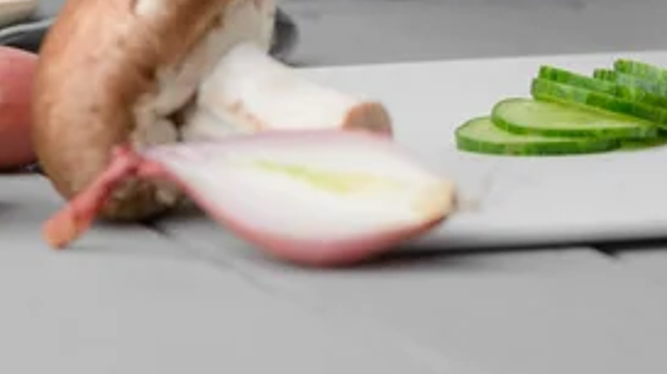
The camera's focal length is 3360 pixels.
Seen from the camera, the white mushroom near [169, 64] lies at a depth of 0.836 m.
The camera's distance to the surface at [538, 228] comes out to 0.843 m.
Relative to the camera, the sliced shallot near [284, 189] sits at a depth of 0.817 m.
